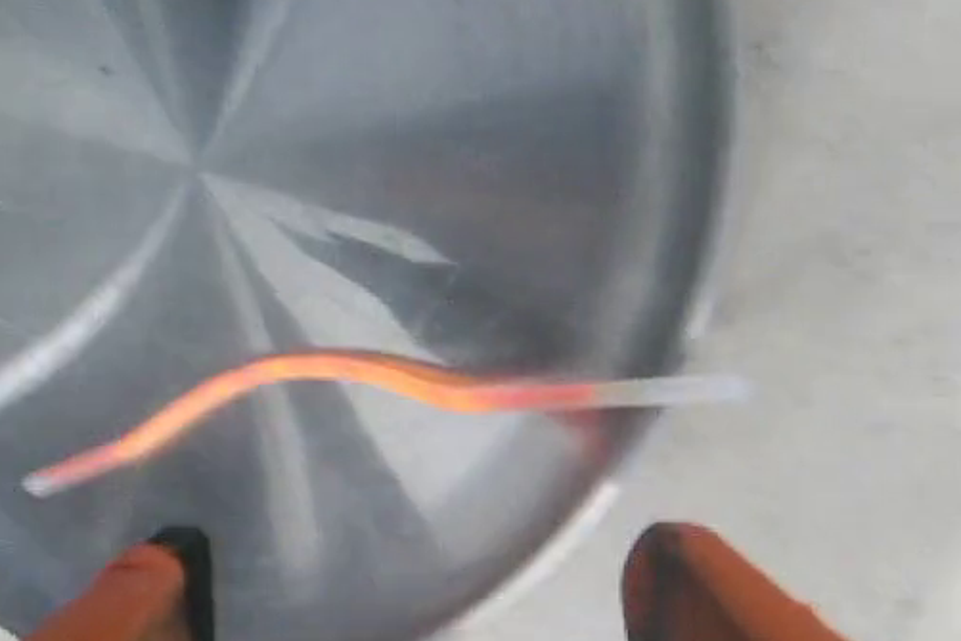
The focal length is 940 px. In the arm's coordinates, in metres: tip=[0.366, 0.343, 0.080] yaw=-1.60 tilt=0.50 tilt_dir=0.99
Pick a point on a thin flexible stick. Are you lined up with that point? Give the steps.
Thin flexible stick: pixel (456, 393)
Where the gripper would land: (601, 466)
Gap right in the picture ≈ -0.034 m
Gap up in the picture ≈ 0.012 m
Picture right, in the arm's axes = (cos(yaw), sin(yaw)) = (cos(-1.60), sin(-1.60)) = (-0.029, -1.000)
Picture up, in the arm's axes = (-sin(yaw), cos(yaw)) = (1.000, -0.029)
Move = gap right · picture right + gap up · picture up = -0.034 · (-0.029, -1.000) + 0.012 · (1.000, -0.029) = (0.013, 0.034) m
Goal = tip + move = (0.366, 0.343) + (0.013, 0.034) = (0.379, 0.377) m
Distance to move = √(0.013² + 0.034²) = 0.036 m
Lined up (within 0.02 m)? 0.036 ≥ 0.02, so no
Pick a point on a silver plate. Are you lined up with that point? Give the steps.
Silver plate: pixel (146, 155)
Where the gripper would land: (601, 466)
Gap right in the picture ≈ -0.123 m
Gap up in the picture ≈ 0.067 m
Picture right, in the arm's axes = (cos(yaw), sin(yaw)) = (cos(-1.60), sin(-1.60)) = (-0.029, -1.000)
Picture up, in the arm's axes = (-sin(yaw), cos(yaw)) = (1.000, -0.029)
Move = gap right · picture right + gap up · picture up = -0.123 · (-0.029, -1.000) + 0.067 · (1.000, -0.029) = (0.071, 0.121) m
Goal = tip + move = (0.366, 0.343) + (0.071, 0.121) = (0.437, 0.464) m
Distance to move = √(0.071² + 0.121²) = 0.140 m
Lined up (within 0.02 m)? 0.140 ≥ 0.02, so no
